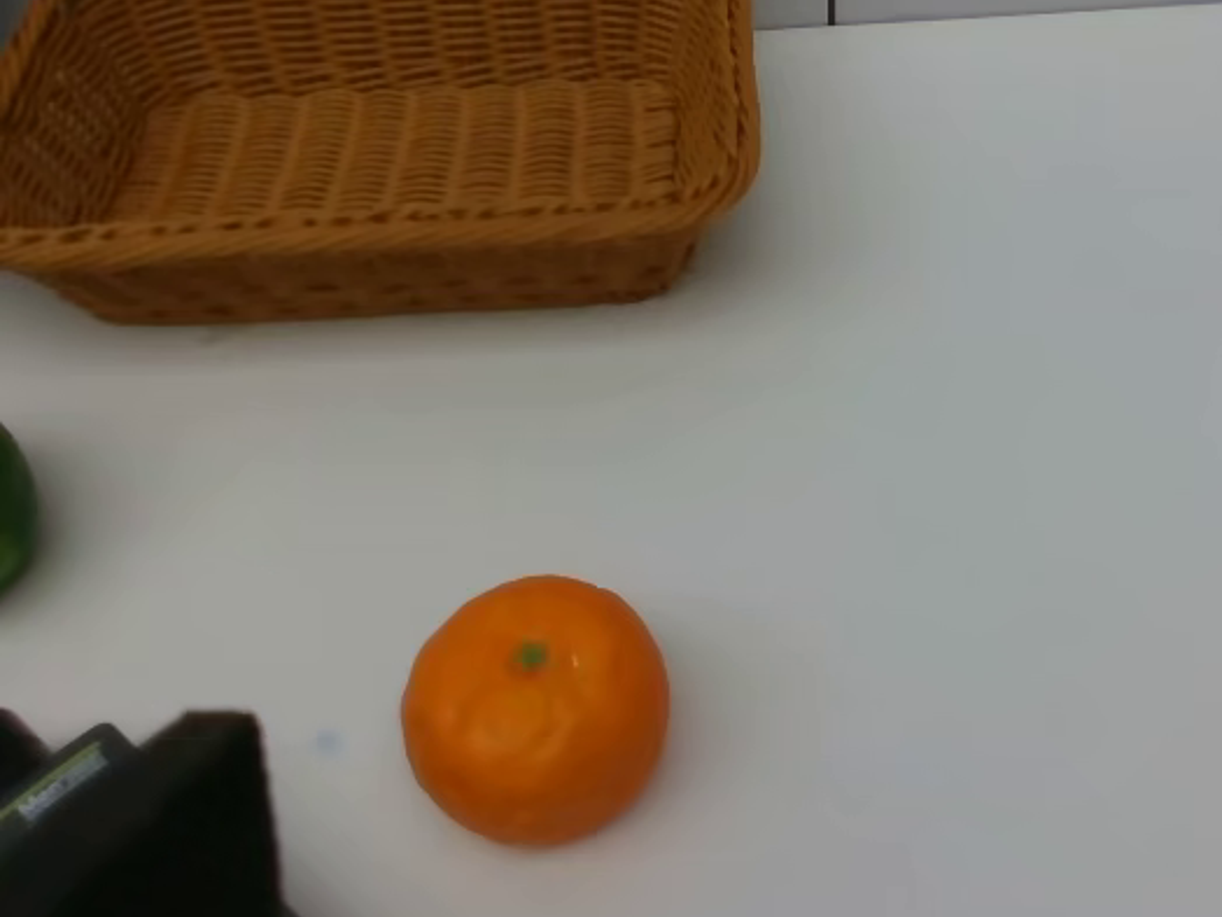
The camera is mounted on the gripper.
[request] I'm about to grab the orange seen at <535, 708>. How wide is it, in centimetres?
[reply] 7.3 cm
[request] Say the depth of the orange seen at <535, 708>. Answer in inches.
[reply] 14.6 in
